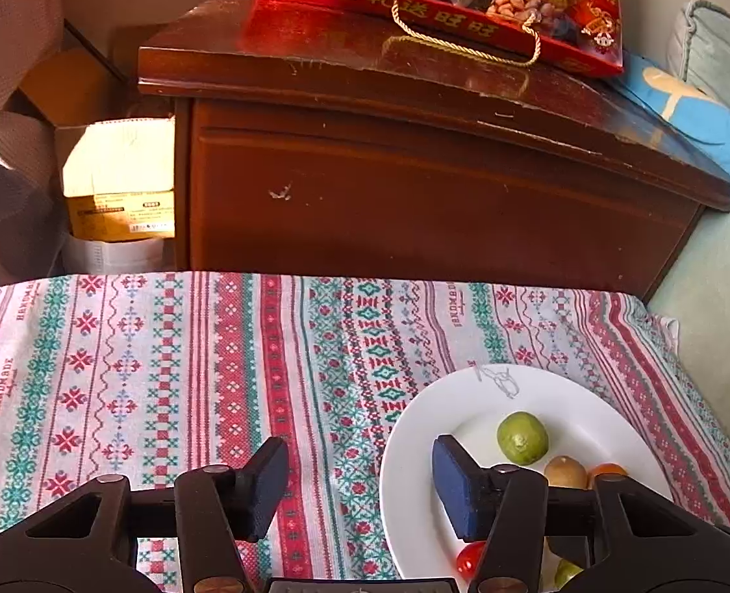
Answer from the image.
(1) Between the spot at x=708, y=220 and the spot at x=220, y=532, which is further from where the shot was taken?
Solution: The spot at x=708, y=220
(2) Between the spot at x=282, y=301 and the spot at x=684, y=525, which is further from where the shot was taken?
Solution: The spot at x=282, y=301
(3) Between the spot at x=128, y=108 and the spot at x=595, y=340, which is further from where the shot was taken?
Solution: The spot at x=128, y=108
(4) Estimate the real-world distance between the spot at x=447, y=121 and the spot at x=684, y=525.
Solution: 26.3 centimeters
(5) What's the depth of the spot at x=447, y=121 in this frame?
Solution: 28.2 centimeters
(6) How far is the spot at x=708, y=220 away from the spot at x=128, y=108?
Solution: 68.8 centimeters
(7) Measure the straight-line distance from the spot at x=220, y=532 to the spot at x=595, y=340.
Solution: 38.8 centimeters
